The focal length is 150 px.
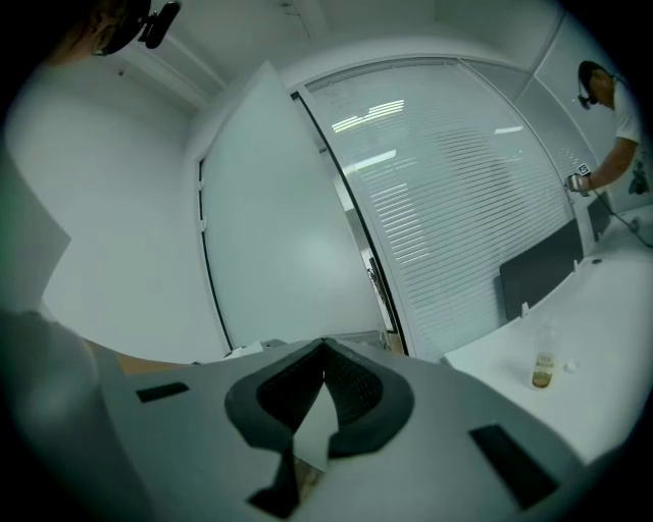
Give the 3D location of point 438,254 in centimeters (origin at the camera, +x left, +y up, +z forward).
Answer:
(-40.8, 3.2, 49.1)

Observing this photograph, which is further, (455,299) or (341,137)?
(341,137)

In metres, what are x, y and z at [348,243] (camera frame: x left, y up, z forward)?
(-0.085, 0.077, 0.587)

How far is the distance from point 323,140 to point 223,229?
0.696 meters

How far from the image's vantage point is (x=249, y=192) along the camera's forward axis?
28.08 inches

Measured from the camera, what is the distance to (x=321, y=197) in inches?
24.24

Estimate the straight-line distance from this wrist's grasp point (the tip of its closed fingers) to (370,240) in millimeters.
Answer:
493

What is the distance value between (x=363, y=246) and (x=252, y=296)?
0.558 metres

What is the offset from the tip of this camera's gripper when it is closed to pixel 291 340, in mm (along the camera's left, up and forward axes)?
(149, -290, 530)

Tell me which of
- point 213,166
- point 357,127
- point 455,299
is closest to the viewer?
point 455,299

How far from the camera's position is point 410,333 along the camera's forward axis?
0.488 metres

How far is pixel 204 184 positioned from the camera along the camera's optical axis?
0.828m

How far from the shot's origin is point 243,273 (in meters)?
0.709

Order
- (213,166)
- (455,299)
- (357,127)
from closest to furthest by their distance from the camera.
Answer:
(455,299) < (357,127) < (213,166)

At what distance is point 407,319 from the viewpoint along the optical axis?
493mm

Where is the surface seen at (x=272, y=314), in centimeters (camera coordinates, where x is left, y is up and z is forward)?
(24.3, -23.5, 66.3)

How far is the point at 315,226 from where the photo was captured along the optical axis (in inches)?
24.43

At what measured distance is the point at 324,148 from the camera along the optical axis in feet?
2.022

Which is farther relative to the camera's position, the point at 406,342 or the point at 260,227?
the point at 260,227

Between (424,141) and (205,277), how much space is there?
4.236 ft

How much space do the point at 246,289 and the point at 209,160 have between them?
98.7cm

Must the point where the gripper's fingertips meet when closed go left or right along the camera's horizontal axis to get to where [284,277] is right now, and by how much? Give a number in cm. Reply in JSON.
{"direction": "left", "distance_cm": 17.6}

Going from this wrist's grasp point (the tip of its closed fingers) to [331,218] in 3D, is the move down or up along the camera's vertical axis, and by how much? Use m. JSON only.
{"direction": "up", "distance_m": 0.232}

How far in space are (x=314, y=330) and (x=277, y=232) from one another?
1.497ft

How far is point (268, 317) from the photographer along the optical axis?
2.192ft

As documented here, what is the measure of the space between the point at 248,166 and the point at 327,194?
51.6cm

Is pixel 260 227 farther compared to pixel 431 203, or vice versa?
pixel 260 227
